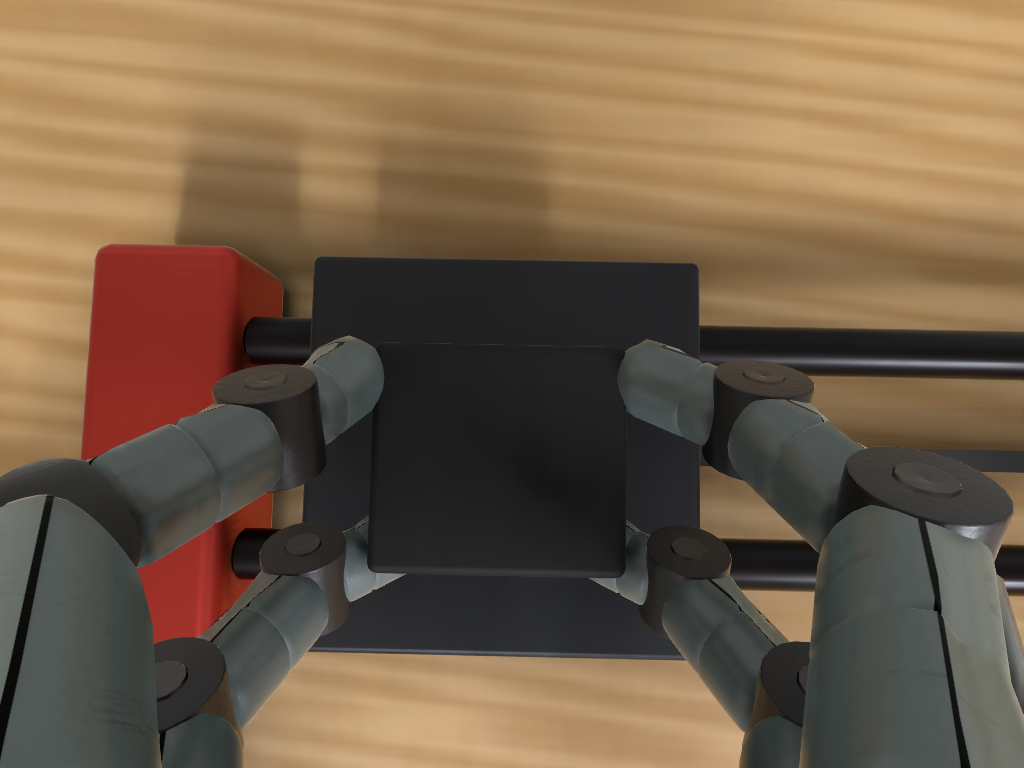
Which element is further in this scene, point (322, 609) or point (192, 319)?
point (192, 319)

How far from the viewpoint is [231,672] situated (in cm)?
9.7

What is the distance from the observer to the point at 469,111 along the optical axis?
8.39 inches

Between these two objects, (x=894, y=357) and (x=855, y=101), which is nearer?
(x=894, y=357)

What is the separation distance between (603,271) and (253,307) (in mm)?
100

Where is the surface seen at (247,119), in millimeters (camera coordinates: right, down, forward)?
(-90, -90, 213)

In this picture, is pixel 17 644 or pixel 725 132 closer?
pixel 17 644

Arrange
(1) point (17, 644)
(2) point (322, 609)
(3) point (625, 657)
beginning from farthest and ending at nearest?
(3) point (625, 657)
(2) point (322, 609)
(1) point (17, 644)

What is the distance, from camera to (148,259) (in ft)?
0.553

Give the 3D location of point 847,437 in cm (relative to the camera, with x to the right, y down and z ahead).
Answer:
(4.6, 0.7, 8.6)

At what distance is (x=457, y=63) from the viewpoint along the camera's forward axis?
0.704 feet

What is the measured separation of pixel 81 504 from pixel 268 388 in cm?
3.2

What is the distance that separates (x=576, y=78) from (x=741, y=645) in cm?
18.5

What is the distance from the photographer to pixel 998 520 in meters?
0.069

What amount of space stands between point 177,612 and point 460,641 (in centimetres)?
7.4

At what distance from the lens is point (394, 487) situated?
0.121 meters

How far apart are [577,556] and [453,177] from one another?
141mm

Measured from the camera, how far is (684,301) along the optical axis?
16.0cm

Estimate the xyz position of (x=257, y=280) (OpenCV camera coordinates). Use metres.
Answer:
(-0.074, -0.030, 0.184)

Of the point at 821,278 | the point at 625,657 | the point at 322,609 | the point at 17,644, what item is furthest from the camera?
the point at 821,278

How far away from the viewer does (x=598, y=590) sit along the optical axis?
155mm

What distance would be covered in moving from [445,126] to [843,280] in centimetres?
14.2

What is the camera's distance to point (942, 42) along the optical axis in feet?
0.702
